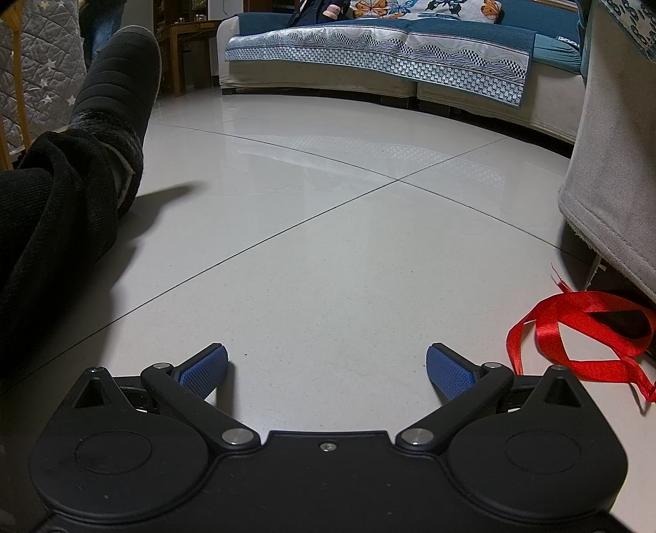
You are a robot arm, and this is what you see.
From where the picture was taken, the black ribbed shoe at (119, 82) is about 20.6 cm away.
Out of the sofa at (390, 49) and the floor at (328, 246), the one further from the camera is the sofa.
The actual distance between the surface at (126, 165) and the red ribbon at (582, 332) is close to 39.5 cm.
